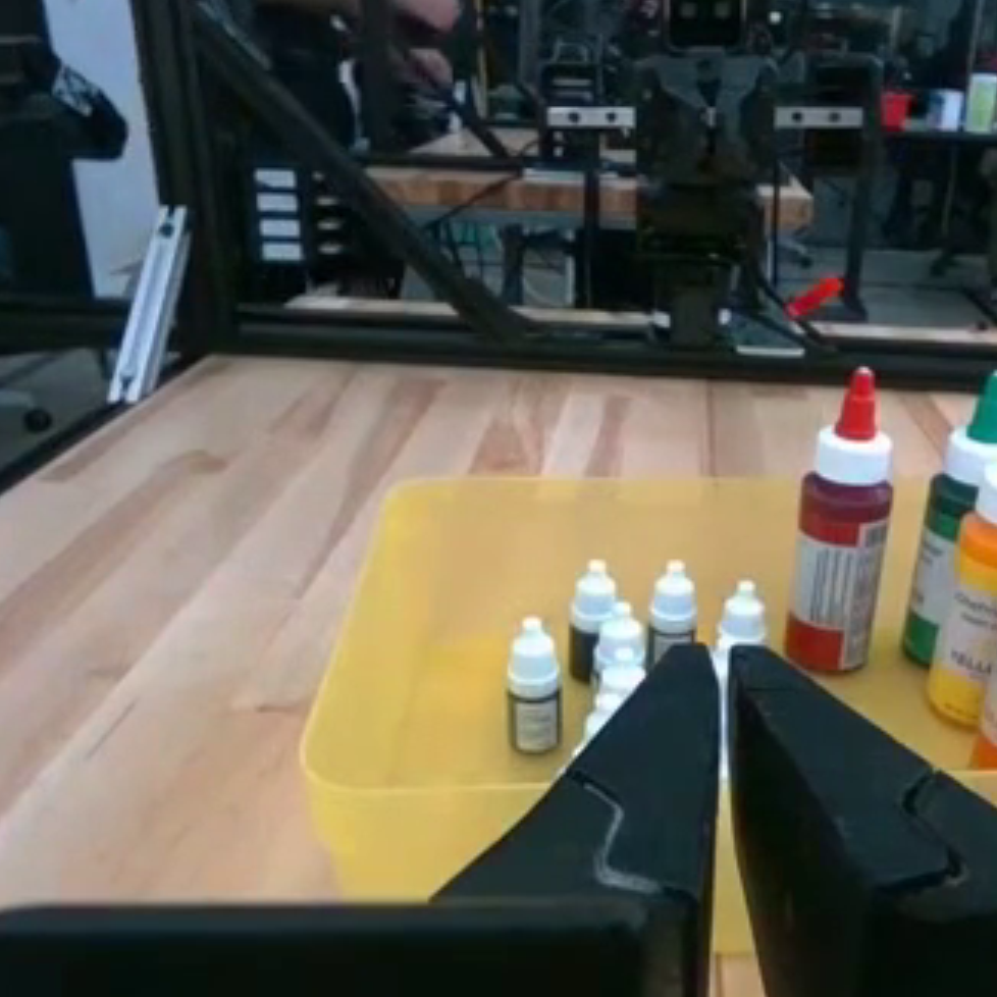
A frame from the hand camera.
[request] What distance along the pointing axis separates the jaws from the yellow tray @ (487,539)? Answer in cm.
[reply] 27.6
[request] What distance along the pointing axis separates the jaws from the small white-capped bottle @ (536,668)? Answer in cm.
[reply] 20.4
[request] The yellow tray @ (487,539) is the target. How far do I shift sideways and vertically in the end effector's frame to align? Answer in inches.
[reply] left 2.8, then down 3.5
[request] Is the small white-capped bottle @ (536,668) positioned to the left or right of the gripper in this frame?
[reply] left
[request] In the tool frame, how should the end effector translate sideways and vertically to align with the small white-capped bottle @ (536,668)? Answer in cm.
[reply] left 4.6, then down 10.7
